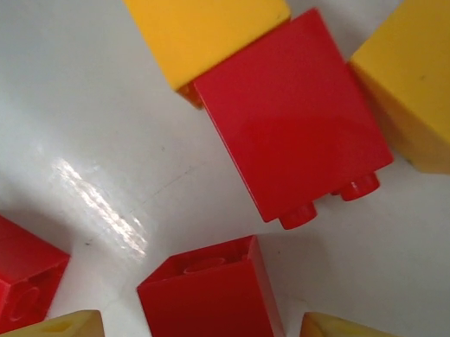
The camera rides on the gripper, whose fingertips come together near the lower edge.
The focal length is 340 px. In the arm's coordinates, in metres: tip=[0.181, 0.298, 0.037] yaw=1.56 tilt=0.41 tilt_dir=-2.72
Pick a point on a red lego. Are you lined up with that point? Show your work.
Red lego: pixel (208, 301)
Spot straight below the gripper: (203, 327)
Error right in the image ≈ 0.003 m
Error up in the image ≈ 0.011 m
Image right, in the arm's axes = (cos(yaw), sin(yaw)) = (cos(1.56), sin(1.56)) = (0.011, 1.000)
Image up, in the arm's axes = (-sin(yaw), cos(yaw)) = (-1.000, 0.011)
Move = error right × image right + error up × image up = 0.003 × (0.011, 1.000) + 0.011 × (-1.000, 0.011) = (-0.011, 0.003) m
New position = tip + move = (0.181, 0.298) + (-0.011, 0.003) = (0.170, 0.301) m
Length of the move = √((-0.011)² + 0.003²) = 0.011 m
Lined up (within 0.02 m)? 0.011 < 0.02, so yes
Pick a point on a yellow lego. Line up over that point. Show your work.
Yellow lego: pixel (416, 66)
Spot straight below the gripper: (203, 327)
Error right in the image ≈ 0.046 m
Error up in the image ≈ 0.066 m
Image right, in the arm's axes = (cos(yaw), sin(yaw)) = (cos(1.56), sin(1.56)) = (0.011, 1.000)
Image up, in the arm's axes = (-sin(yaw), cos(yaw)) = (-1.000, 0.011)
Move = error right × image right + error up × image up = 0.046 × (0.011, 1.000) + 0.066 × (-1.000, 0.011) = (-0.065, 0.047) m
New position = tip + move = (0.181, 0.298) + (-0.065, 0.047) = (0.116, 0.345) m
Length of the move = √((-0.065)² + 0.047²) = 0.080 m
Lined up before the move (within 0.02 m)? 0.080 ≥ 0.02, so no
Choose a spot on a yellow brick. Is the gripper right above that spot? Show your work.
Yellow brick: pixel (191, 34)
Spot straight below the gripper: (203, 327)
Error right in the image ≈ -0.002 m
Error up in the image ≈ 0.075 m
Image right, in the arm's axes = (cos(yaw), sin(yaw)) = (cos(1.56), sin(1.56)) = (0.011, 1.000)
Image up, in the arm's axes = (-sin(yaw), cos(yaw)) = (-1.000, 0.011)
Move = error right × image right + error up × image up = -0.002 × (0.011, 1.000) + 0.075 × (-1.000, 0.011) = (-0.075, -0.001) m
New position = tip + move = (0.181, 0.298) + (-0.075, -0.001) = (0.106, 0.297) m
Length of the move = √((-0.075)² + (-0.001)²) = 0.075 m
Lined up (within 0.02 m)? 0.075 ≥ 0.02, so no
